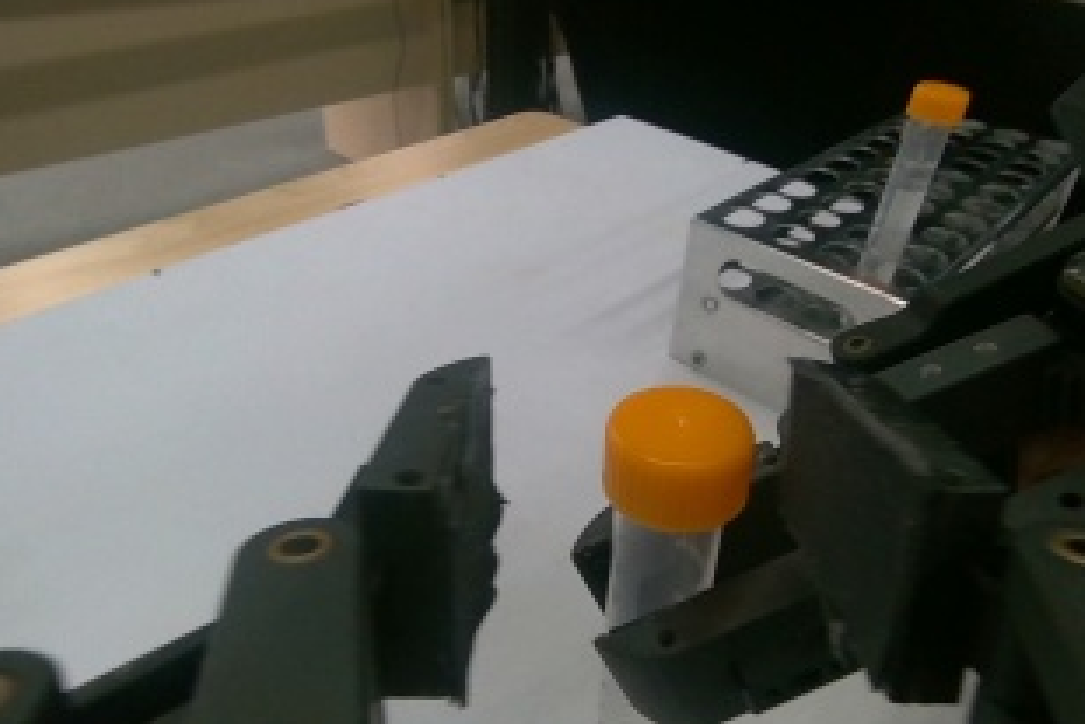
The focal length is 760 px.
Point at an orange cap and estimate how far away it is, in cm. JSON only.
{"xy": [680, 435], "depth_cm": 11.2}
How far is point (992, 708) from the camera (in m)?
0.07
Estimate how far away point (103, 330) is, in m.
0.37
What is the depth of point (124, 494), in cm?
28.6
